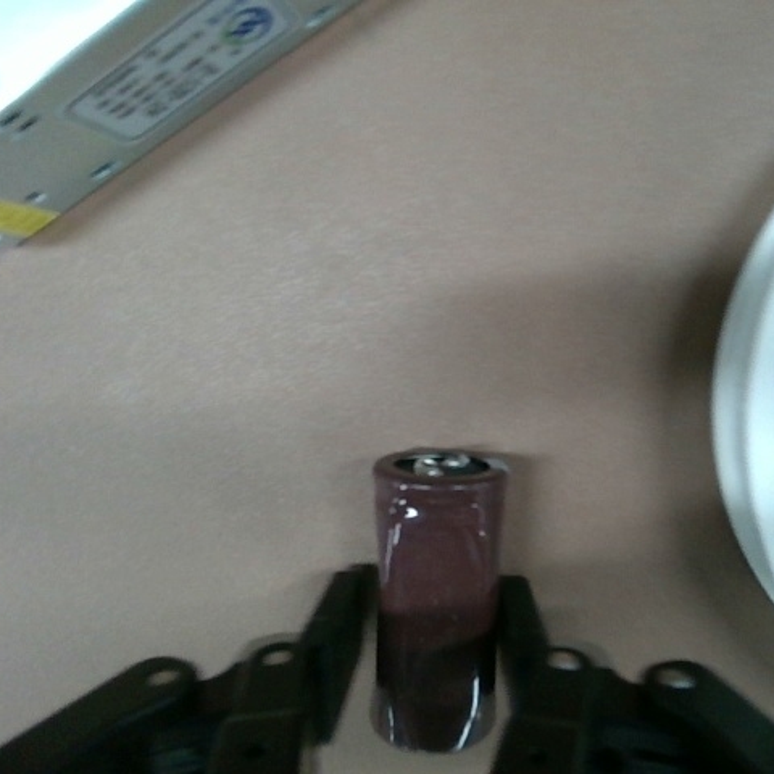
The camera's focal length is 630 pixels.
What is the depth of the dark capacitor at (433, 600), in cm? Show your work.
Physical size ≈ 2.5 cm
Edge pixels: (380, 598), (497, 603)
Size in the image = sqrt((497 - 380)^2 + (603 - 598)^2) = 117 px
Distance = focal length * physical size / size in the image = 630 * 2.5 / 117 = 13.5 cm
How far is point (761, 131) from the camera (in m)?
0.14
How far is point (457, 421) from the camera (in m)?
0.15
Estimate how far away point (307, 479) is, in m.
0.16
